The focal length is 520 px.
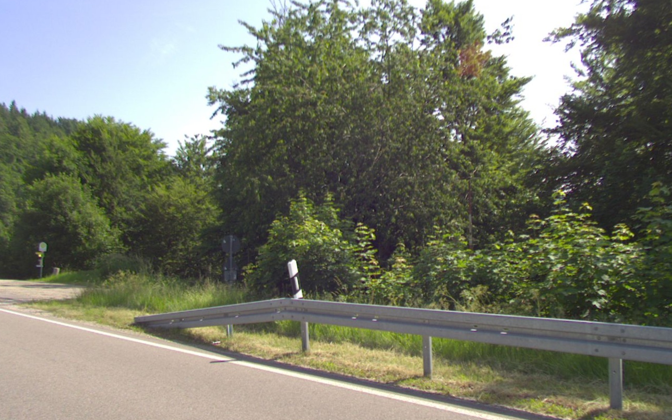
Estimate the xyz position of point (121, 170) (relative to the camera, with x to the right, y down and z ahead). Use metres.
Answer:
(-21.22, -3.78, 51.15)

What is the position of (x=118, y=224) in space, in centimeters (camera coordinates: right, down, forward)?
(-2099, 138, 4947)

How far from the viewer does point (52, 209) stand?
41164 millimetres

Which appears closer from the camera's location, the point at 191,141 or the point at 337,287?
the point at 337,287

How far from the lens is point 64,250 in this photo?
139ft

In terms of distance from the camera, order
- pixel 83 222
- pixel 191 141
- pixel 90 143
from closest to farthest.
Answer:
1. pixel 83 222
2. pixel 90 143
3. pixel 191 141

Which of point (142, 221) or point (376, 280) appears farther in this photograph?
point (142, 221)

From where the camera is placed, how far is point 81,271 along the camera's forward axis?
138 feet

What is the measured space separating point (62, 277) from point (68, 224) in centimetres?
802

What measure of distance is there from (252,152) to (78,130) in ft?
143

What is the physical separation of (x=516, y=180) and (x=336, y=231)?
1262cm

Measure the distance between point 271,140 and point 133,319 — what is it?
14.8 metres

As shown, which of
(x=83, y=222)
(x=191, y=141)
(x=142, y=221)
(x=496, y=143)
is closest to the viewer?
(x=496, y=143)

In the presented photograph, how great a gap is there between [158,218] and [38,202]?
10048 millimetres

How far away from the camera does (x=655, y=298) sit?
24.0 ft

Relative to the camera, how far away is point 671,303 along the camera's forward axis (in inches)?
289

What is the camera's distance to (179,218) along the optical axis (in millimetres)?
48001

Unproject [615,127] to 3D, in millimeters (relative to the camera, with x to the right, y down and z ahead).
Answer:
(10434, -2964, 19990)

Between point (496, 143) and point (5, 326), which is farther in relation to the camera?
point (496, 143)

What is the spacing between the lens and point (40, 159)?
5944 cm

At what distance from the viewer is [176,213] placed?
1965 inches

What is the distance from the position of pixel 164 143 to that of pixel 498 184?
146 ft

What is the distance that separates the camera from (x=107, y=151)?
49.9 metres
